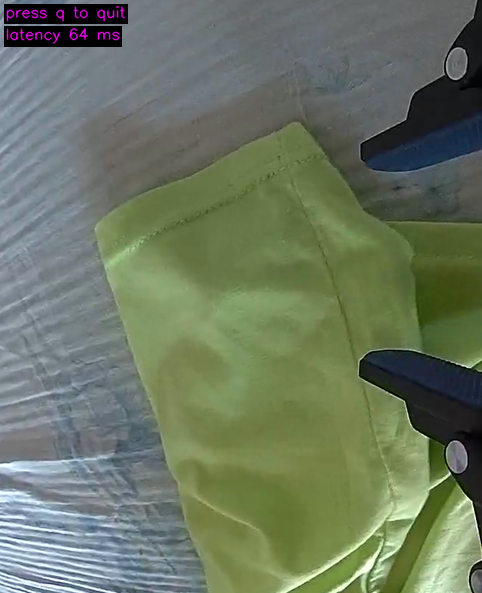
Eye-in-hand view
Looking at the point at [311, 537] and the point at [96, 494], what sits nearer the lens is the point at [311, 537].
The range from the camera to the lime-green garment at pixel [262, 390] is 15.9 cm.
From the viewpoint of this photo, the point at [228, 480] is 17.0 cm away.
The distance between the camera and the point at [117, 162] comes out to 18.5 cm.
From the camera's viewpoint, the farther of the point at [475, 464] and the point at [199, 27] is the point at [199, 27].
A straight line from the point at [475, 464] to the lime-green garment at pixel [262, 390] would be 9.6 cm long.
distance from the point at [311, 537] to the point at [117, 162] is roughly 17.6 cm
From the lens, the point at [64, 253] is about 20.7 cm away.
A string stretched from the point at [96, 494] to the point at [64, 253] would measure 14.5 cm.
